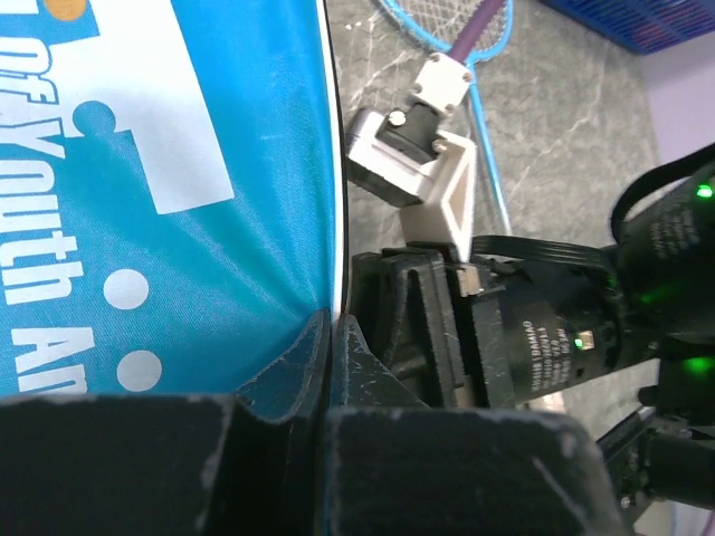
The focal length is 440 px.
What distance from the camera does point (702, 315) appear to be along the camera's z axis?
0.467ft

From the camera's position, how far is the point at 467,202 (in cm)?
16.7

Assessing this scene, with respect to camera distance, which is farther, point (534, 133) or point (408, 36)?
point (534, 133)

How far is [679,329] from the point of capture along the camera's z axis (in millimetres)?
156

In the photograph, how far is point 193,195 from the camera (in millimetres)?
148

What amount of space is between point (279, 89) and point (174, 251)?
0.067m

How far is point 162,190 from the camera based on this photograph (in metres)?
0.146

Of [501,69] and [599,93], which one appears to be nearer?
[501,69]

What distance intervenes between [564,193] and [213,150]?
1.273ft

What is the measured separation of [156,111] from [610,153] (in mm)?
529

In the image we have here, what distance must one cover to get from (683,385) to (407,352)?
136 millimetres

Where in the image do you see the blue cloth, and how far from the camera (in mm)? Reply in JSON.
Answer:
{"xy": [169, 169], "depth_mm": 146}

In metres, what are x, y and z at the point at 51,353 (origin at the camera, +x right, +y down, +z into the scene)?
(-0.094, 0.025, 0.133)

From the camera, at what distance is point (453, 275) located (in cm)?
15.1

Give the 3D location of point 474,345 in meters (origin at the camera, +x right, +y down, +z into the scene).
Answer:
(0.042, 0.026, 0.153)

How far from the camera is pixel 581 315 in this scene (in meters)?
0.173

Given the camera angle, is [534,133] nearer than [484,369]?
No

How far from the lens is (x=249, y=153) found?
15.0 cm
